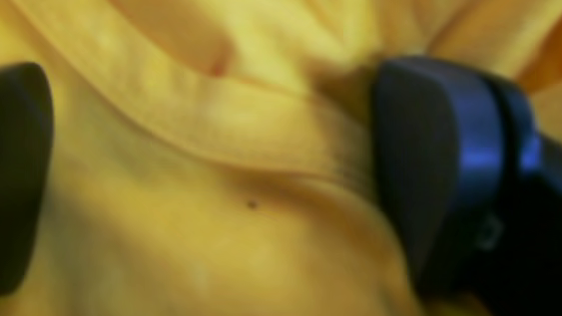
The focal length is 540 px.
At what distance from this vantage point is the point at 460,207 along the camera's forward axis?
7.7 cm

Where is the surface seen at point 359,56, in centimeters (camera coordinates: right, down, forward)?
(1.5, -1.9, 10.4)

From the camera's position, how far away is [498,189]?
7.7 centimetres

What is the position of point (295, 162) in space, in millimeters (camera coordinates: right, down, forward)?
(2, 1, 97)

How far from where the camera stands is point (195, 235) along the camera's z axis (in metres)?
0.094

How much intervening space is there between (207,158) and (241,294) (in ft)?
0.081

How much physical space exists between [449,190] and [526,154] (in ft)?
0.036

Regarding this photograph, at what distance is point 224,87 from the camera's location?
0.101m

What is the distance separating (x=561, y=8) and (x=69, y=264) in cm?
10.0

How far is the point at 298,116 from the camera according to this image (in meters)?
0.101

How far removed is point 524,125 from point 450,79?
11 millimetres

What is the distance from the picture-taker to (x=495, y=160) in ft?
0.245

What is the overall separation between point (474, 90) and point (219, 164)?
44 mm

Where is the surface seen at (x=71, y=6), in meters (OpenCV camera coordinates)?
(-0.041, -0.030, 0.101)

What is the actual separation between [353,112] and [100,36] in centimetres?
5.1

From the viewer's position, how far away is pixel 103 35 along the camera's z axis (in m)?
0.101

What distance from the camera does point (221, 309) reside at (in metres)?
0.089

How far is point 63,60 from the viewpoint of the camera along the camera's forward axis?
0.100 metres
